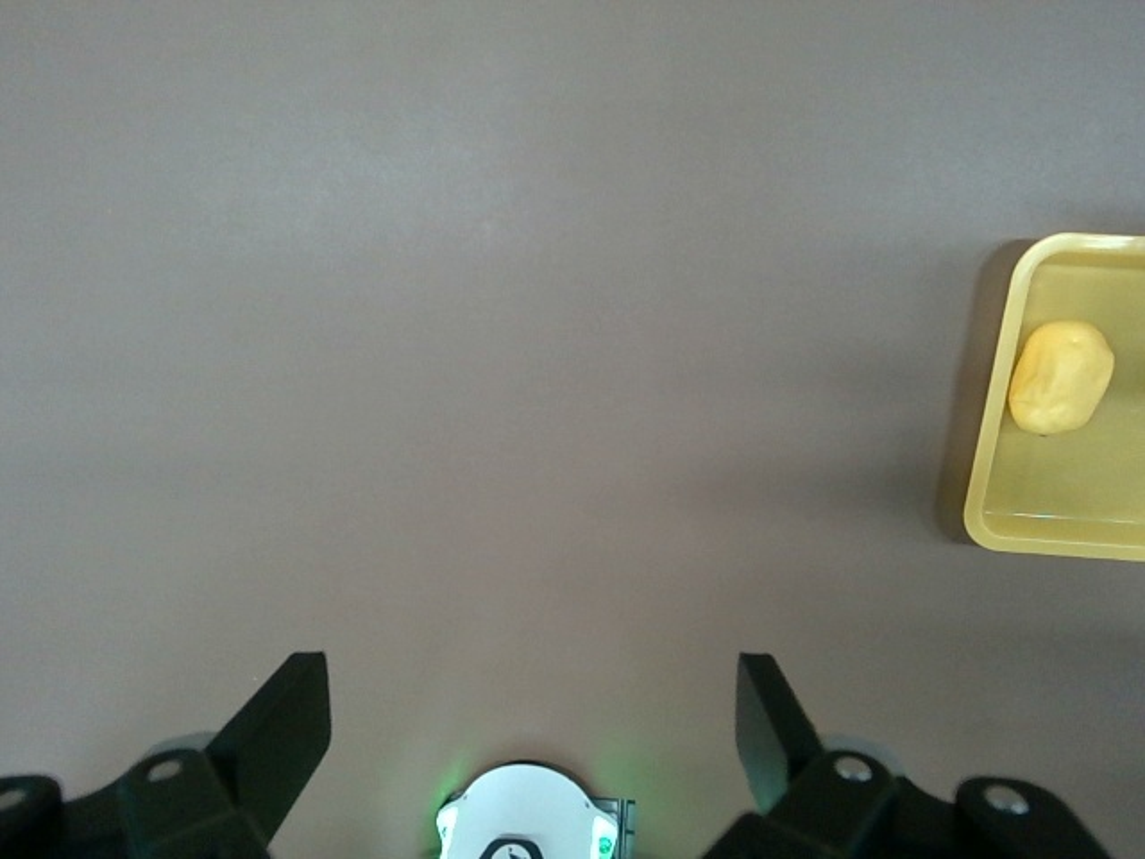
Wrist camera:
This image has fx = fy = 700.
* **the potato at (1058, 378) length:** 9.2 centimetres
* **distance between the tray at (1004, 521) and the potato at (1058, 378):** 13.6 centimetres
